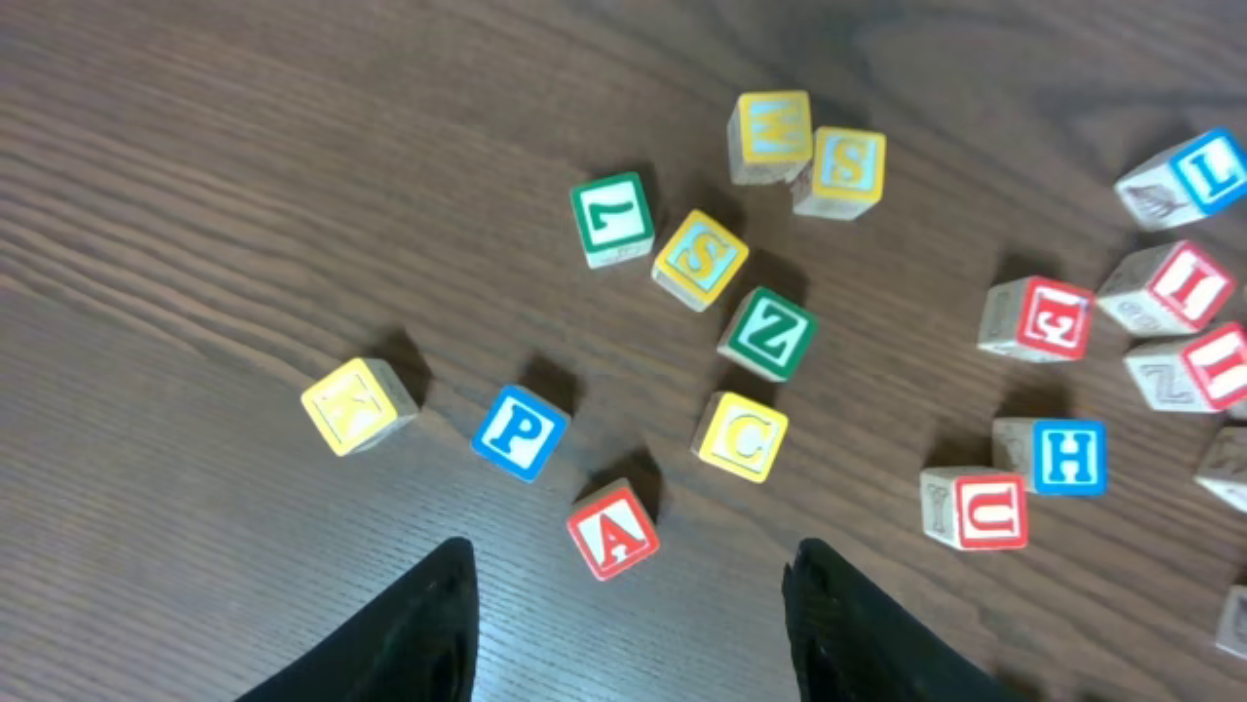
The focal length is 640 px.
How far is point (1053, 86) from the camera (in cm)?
30.6
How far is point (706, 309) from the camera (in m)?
0.29
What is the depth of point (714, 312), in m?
0.29
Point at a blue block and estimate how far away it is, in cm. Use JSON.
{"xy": [527, 422], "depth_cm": 26.0}
